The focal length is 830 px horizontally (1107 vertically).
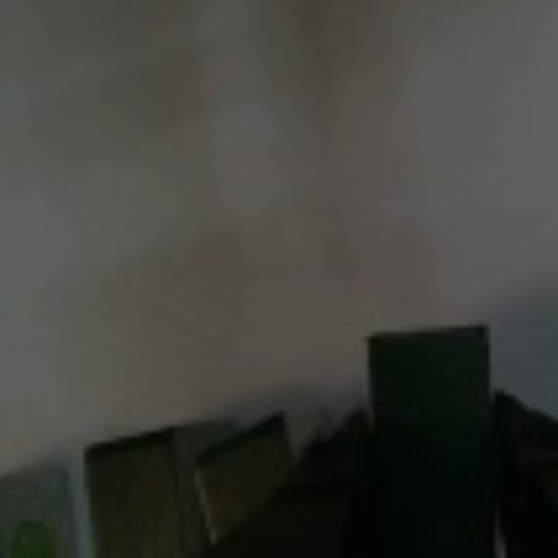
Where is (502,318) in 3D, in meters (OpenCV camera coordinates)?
(0.051, 0.007, 0.184)

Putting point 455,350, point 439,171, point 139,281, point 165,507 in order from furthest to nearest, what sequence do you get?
point 139,281 → point 439,171 → point 165,507 → point 455,350

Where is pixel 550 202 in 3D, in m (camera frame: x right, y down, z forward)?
(0.062, -0.013, 0.182)

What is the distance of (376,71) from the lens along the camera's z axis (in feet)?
0.648

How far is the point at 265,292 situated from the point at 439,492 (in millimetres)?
80

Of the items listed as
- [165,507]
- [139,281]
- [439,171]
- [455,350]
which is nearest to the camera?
[455,350]

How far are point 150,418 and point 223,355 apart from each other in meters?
0.023

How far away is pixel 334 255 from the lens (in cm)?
19.8

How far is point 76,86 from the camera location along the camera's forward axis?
223 mm

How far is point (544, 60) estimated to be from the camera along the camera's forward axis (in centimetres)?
18.5

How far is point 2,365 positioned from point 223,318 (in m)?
0.062

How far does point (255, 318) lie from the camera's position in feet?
0.665

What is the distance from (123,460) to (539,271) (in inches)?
3.77

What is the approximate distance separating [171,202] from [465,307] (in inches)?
3.01

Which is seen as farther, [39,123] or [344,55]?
[39,123]

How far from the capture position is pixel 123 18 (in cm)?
22.0

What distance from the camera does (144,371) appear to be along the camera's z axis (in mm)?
211

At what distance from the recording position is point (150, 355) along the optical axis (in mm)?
211

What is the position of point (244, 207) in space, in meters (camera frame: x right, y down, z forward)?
(-0.008, -0.013, 0.206)

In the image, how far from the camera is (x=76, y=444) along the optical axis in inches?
8.49

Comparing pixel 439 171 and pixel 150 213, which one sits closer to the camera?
pixel 439 171

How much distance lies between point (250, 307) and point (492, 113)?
67 millimetres

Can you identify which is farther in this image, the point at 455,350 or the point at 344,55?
the point at 344,55
